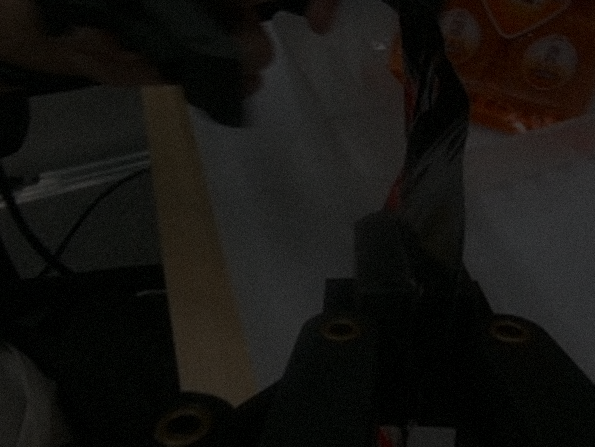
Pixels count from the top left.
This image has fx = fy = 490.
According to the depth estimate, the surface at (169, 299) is 315 mm from the camera.
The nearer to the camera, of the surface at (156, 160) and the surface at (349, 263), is the surface at (349, 263).
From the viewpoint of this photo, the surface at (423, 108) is 96 mm away.
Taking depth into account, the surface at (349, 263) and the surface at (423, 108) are 211 mm apart.
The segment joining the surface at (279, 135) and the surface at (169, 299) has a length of 156 mm.
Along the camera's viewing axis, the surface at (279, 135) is 393 mm out.
